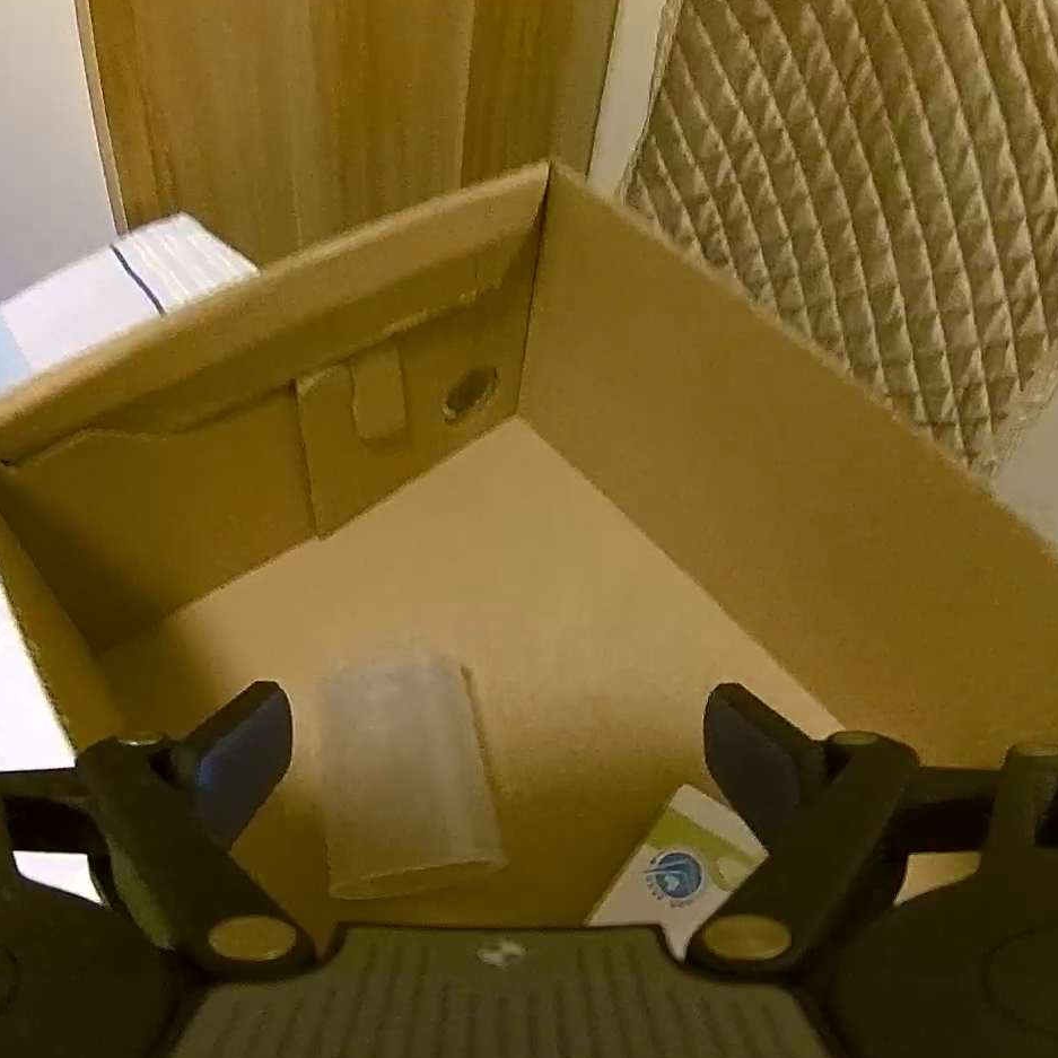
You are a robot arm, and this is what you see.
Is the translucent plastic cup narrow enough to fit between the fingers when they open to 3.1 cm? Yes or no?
No
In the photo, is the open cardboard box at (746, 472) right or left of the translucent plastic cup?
Right
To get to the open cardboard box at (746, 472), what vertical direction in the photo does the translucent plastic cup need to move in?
Up
